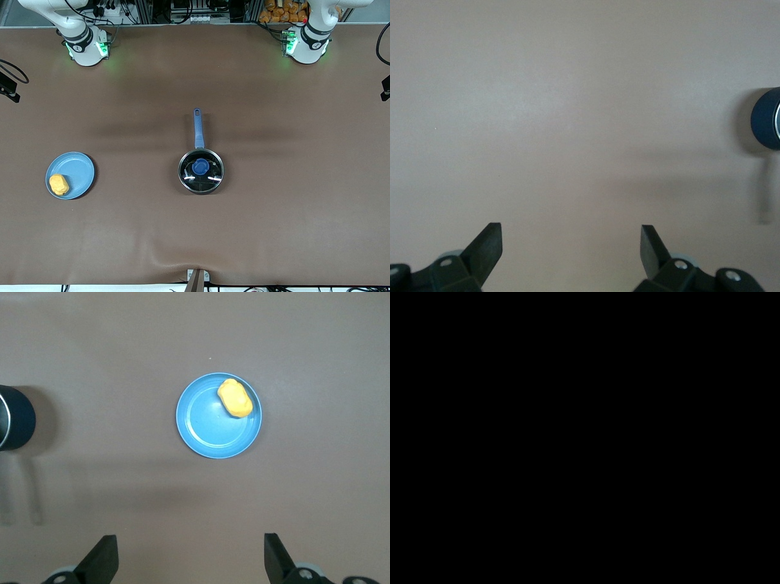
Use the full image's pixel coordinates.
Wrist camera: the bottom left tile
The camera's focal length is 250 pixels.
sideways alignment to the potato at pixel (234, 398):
Right 7.4 centimeters
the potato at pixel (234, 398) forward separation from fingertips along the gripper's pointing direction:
40.0 centimeters
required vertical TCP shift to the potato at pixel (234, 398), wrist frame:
Up 12.2 centimeters
